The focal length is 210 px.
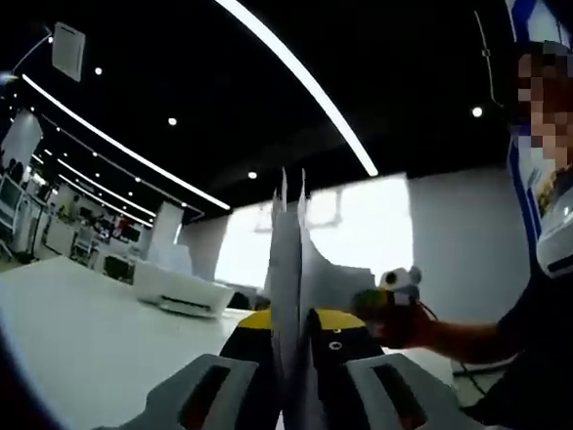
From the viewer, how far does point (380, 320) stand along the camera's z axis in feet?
0.907

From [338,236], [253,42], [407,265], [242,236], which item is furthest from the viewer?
[242,236]

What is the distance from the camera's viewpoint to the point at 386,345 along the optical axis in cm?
28.4

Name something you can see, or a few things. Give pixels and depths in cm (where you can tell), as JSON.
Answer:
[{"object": "white table", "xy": [73, 329]}, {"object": "white printer", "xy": [176, 292], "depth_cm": 69.4}]

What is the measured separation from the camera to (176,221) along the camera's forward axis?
5.375 m

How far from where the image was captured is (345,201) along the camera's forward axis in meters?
3.140

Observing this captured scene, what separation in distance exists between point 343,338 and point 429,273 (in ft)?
8.401

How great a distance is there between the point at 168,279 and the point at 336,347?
30.31 inches

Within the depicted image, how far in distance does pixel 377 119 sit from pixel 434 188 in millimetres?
1224

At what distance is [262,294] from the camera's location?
9.043 ft

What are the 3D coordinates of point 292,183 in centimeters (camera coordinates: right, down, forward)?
(12.3, -61.7, 399.0)

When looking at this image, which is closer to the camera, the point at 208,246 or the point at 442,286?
the point at 442,286

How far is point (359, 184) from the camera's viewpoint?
10.236ft

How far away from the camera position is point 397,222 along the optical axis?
2.465 metres

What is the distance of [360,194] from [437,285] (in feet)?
5.794

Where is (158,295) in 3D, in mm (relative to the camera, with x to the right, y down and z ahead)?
(-489, 306, 634)

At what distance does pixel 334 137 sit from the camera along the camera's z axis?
8.991 feet

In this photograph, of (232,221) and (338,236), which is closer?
(338,236)
